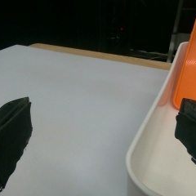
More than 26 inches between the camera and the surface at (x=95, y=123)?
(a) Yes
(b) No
(b)
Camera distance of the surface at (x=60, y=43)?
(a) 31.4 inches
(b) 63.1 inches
(b)
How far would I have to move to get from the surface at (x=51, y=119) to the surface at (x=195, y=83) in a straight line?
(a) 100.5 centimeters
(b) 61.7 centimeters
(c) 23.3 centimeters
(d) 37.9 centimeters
(c)
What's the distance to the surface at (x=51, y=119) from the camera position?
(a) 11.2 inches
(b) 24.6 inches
(a)
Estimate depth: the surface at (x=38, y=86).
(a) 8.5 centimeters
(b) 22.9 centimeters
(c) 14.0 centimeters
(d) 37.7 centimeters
(d)
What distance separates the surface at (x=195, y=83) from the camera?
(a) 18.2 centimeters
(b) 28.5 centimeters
(b)
